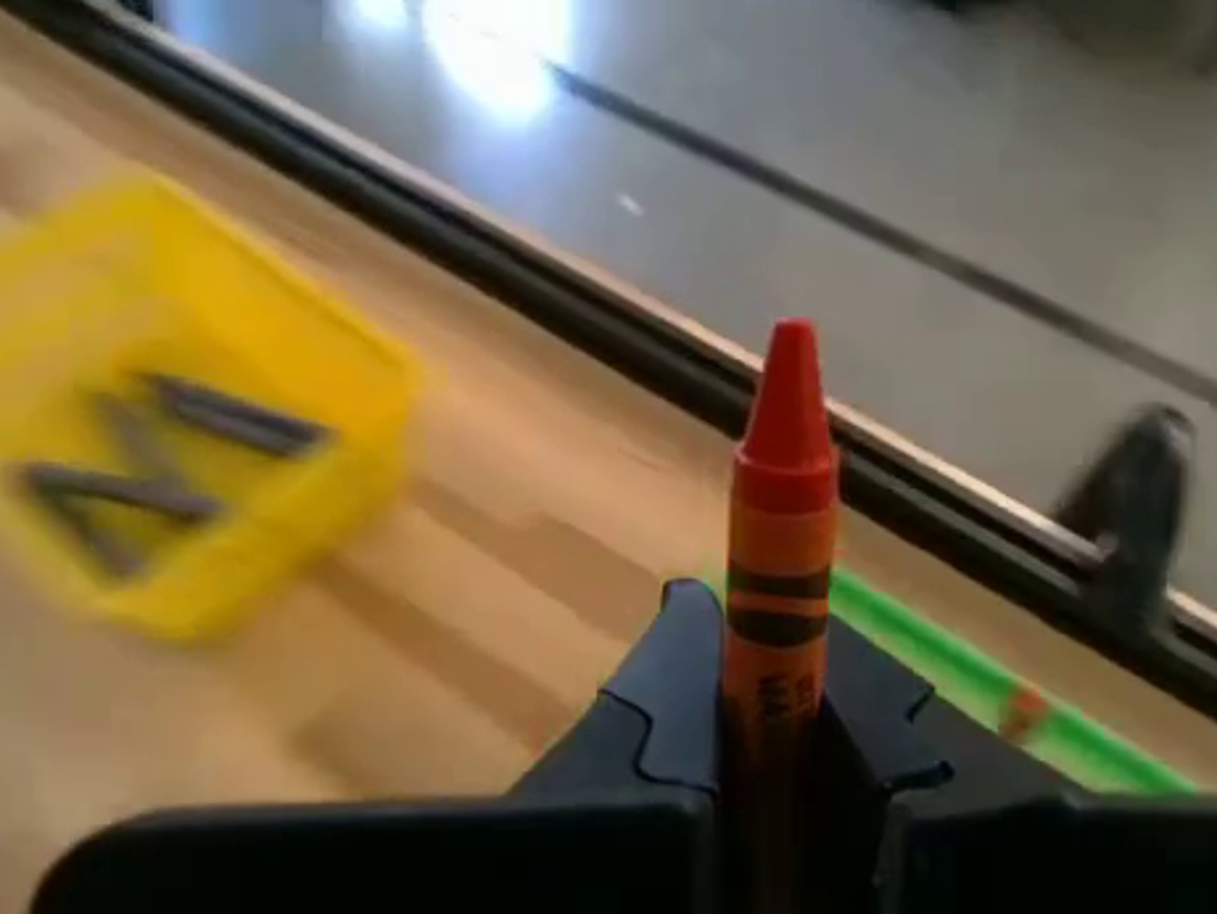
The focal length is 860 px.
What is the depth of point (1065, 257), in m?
1.874
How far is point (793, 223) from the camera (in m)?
1.848
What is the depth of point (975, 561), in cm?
30.7
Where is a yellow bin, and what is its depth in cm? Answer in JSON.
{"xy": [128, 289], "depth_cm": 32.0}
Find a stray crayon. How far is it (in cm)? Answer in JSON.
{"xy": [785, 453], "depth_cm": 7.0}
